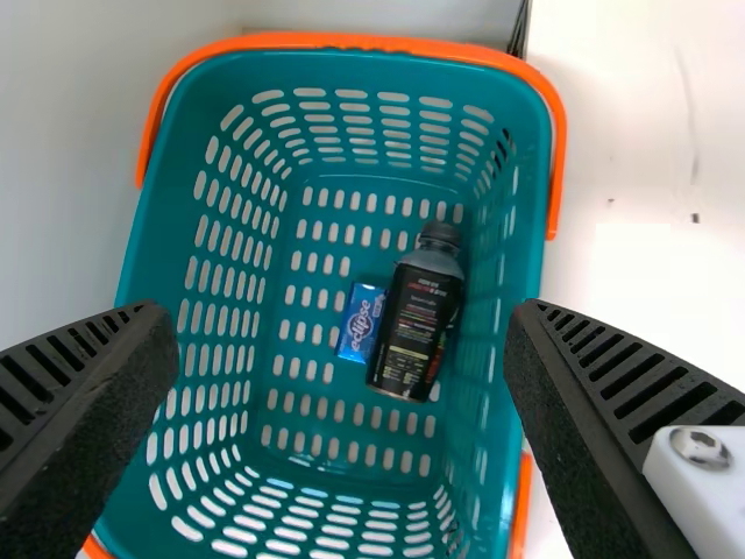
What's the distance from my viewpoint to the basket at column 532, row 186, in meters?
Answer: 0.277 m
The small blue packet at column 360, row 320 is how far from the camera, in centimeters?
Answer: 44.7 cm
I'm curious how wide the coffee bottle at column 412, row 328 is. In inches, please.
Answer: 2.7 in
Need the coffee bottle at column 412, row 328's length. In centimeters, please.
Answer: 16.2 cm
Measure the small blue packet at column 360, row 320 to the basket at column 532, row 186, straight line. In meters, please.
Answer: 0.226 m
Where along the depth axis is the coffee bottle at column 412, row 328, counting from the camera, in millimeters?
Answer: 398 mm
